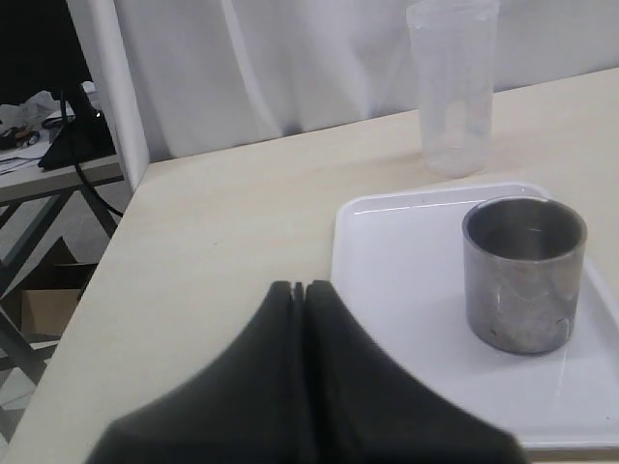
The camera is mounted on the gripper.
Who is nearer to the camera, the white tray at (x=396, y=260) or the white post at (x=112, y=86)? the white tray
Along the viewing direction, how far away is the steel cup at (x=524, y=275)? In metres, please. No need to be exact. 0.28 m
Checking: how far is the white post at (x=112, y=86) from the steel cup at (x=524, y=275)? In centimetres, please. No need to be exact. 52 cm
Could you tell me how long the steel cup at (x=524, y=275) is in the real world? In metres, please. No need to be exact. 0.10 m
